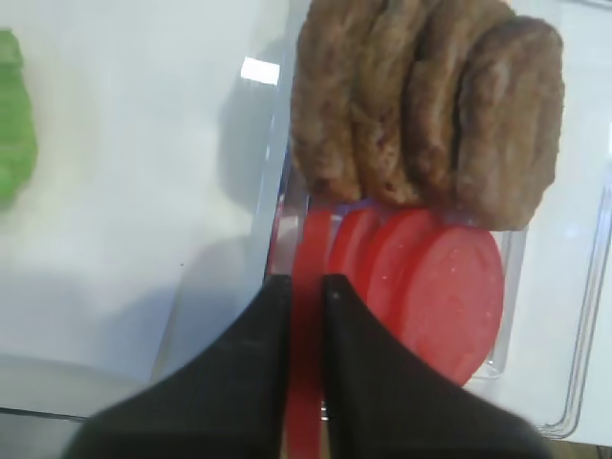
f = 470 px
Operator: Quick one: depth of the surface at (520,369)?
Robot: 10.0 inches, roughly.
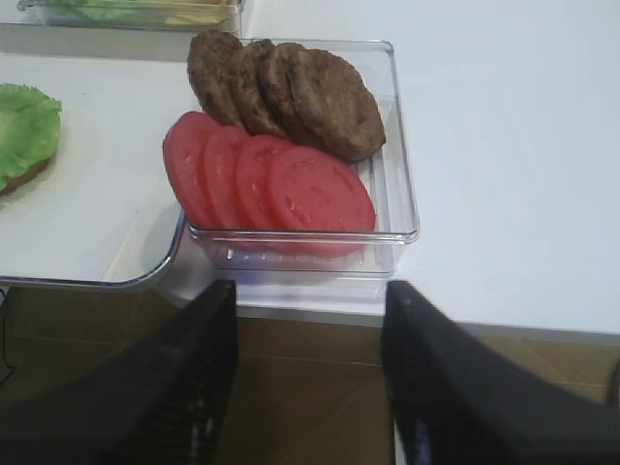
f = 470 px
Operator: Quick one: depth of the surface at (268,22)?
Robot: 18.6 inches, roughly.
